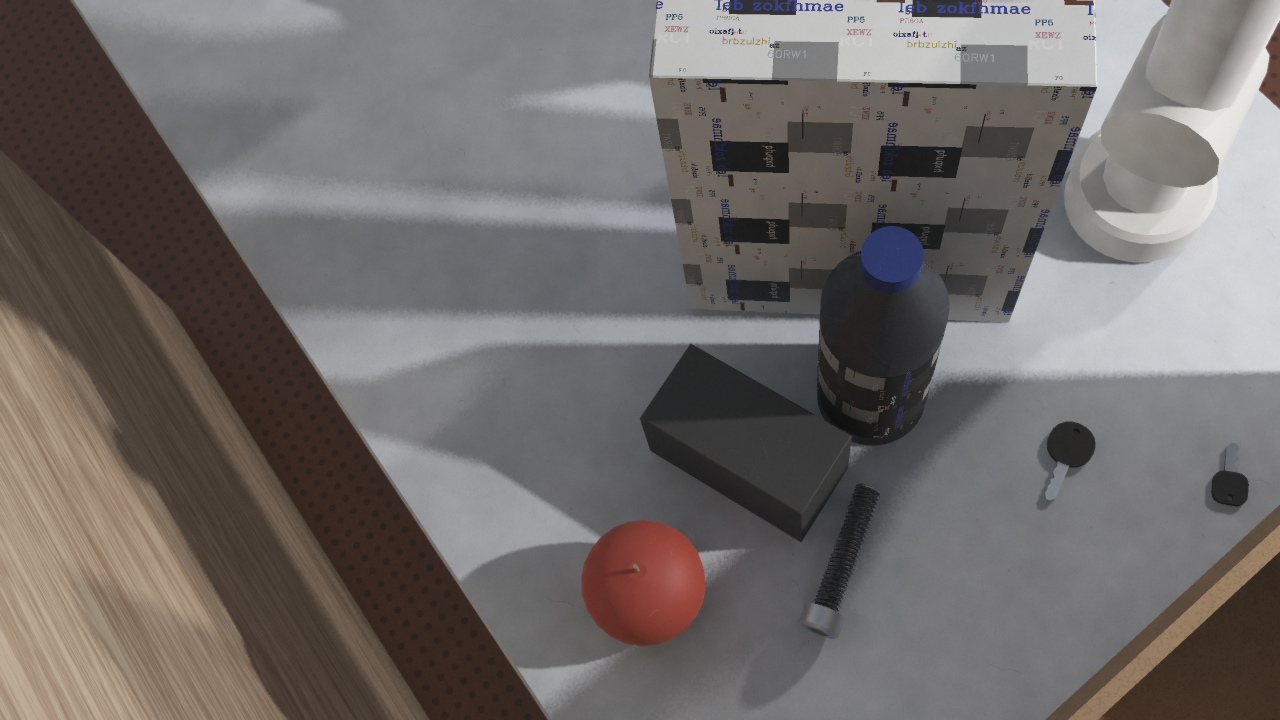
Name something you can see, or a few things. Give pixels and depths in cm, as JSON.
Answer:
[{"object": "key", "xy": [1230, 481], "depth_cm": 81.3}, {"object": "bolt", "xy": [840, 566], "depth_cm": 80.4}]

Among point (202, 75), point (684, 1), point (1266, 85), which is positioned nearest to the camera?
point (684, 1)

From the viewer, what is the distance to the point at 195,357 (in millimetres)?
1584

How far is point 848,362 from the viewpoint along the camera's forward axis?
2.400 feet

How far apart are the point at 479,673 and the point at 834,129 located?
951 millimetres

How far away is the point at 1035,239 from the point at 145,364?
2.795 feet

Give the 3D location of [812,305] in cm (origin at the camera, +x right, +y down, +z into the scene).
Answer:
(10.8, -3.4, 86.8)

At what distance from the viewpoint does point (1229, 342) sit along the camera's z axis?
0.846m

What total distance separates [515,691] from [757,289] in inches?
29.40

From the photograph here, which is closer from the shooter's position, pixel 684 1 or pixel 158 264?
pixel 684 1

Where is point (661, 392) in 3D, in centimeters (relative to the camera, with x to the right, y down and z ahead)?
(1.2, 1.9, 80.3)

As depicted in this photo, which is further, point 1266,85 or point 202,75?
point 1266,85

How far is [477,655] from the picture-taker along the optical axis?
1.472 meters

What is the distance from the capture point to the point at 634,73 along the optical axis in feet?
3.147

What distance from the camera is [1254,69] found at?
750 mm

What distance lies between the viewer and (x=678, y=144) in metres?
0.693

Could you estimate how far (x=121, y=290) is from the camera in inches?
55.74

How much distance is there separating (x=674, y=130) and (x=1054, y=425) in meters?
0.322
